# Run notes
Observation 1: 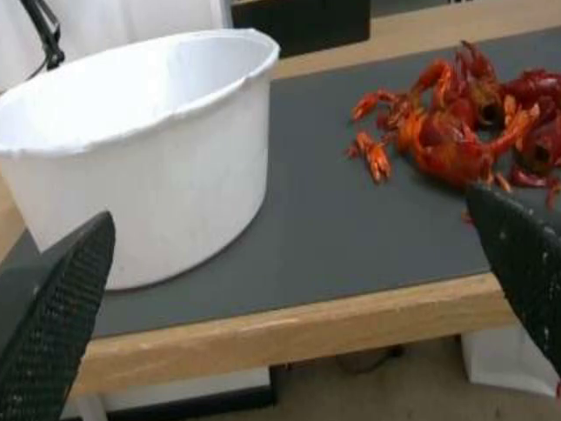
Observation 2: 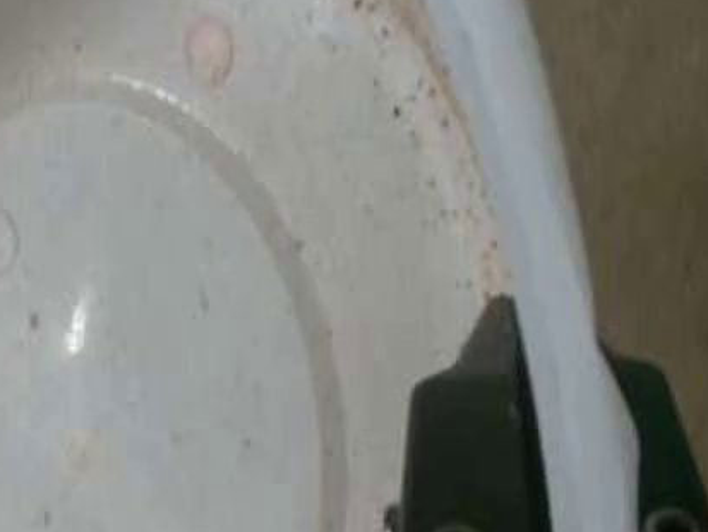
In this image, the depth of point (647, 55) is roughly 72.0 cm.
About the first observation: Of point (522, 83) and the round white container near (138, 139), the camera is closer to the round white container near (138, 139).
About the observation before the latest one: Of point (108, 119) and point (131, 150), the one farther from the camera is point (108, 119).
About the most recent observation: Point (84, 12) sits 18.9 cm from the camera.
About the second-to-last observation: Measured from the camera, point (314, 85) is 53.6 cm away.
